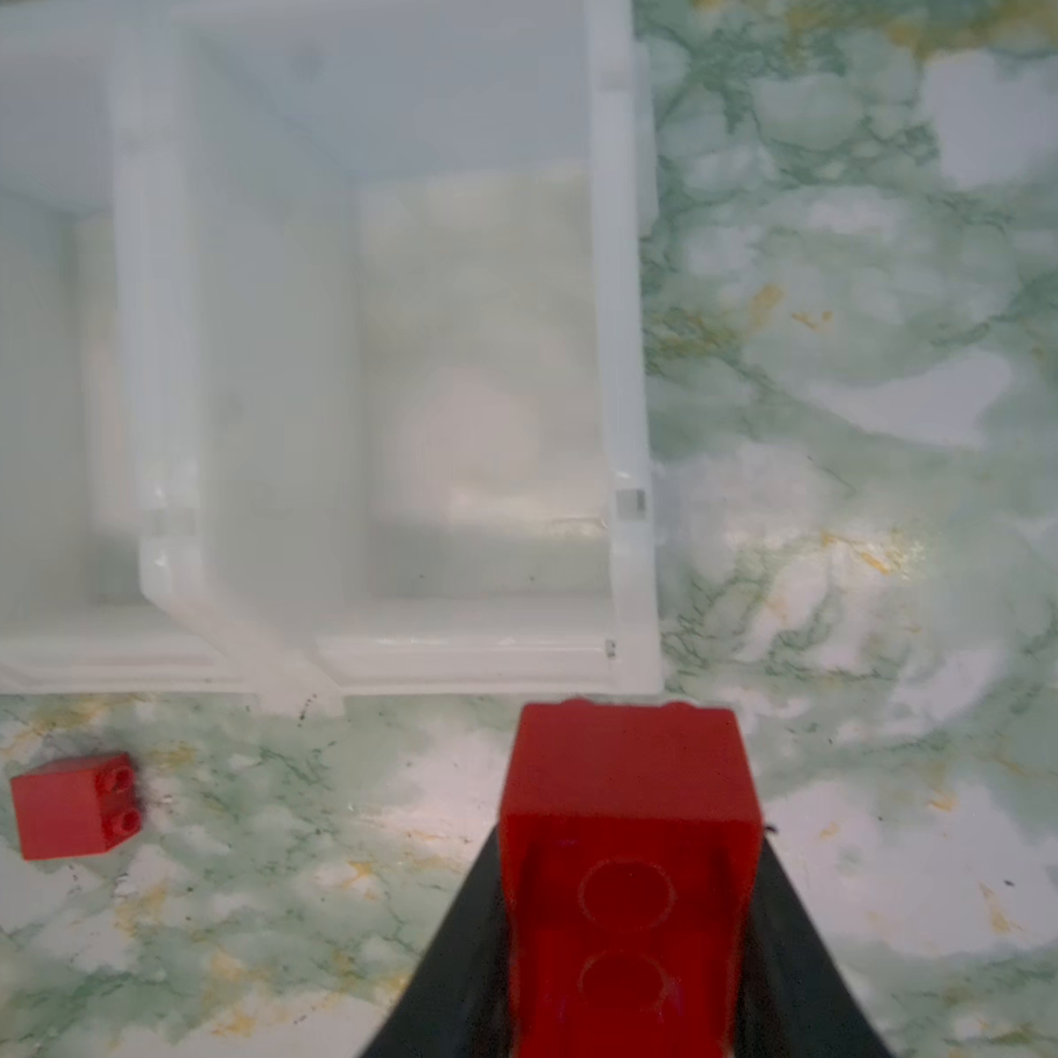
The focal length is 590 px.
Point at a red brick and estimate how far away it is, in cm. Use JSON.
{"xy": [626, 787], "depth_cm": 7.0}
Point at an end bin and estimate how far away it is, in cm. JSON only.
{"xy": [622, 367], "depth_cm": 13.2}
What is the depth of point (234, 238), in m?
0.159
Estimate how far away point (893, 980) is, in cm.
20.7
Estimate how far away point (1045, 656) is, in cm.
19.7
